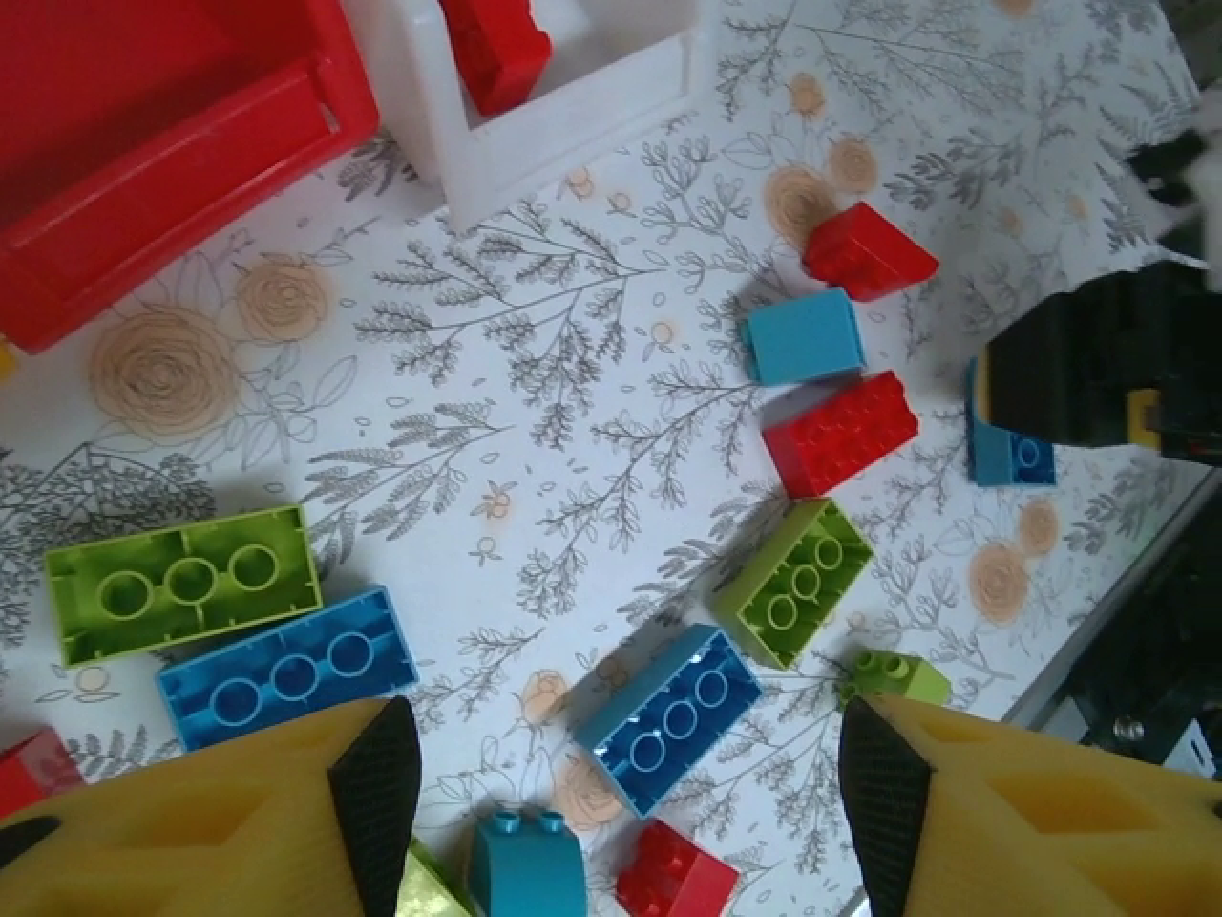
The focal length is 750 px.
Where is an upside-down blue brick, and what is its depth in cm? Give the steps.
Position in the image: (669, 717)
Opposite edges: (608, 777), (736, 649)
Span in the image = sqrt((736 - 608)^2 + (777 - 649)^2) = 181 px
Physical span ≈ 6.3 cm
Distance = focal length * physical span / span in the image = 750 * 6.3 / 181 = 26.1 cm
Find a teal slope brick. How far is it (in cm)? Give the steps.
Position in the image: (526, 860)
Opposite edges: (468, 861), (583, 861)
Span in the image = 583 - 468 = 115 px
Physical span ≈ 3.7 cm
Distance = focal length * physical span / span in the image = 750 * 3.7 / 115 = 24.1 cm
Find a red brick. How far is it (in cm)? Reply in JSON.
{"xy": [673, 875], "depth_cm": 24.7}
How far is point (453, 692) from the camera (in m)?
0.250
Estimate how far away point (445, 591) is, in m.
0.253
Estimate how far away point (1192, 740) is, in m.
0.410
